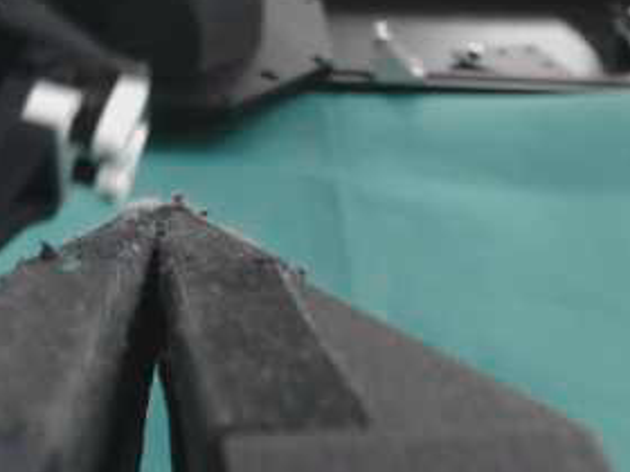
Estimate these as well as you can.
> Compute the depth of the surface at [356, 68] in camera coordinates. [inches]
It's roughly 29.4 in from the lens.
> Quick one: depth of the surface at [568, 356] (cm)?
It's about 56.8 cm away.
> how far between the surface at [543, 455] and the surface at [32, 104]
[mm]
Looks like 353 mm.
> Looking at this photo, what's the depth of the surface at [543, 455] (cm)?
That's 6.4 cm.
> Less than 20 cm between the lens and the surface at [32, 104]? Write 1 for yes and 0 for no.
0
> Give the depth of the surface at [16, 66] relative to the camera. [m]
That's 0.418 m.
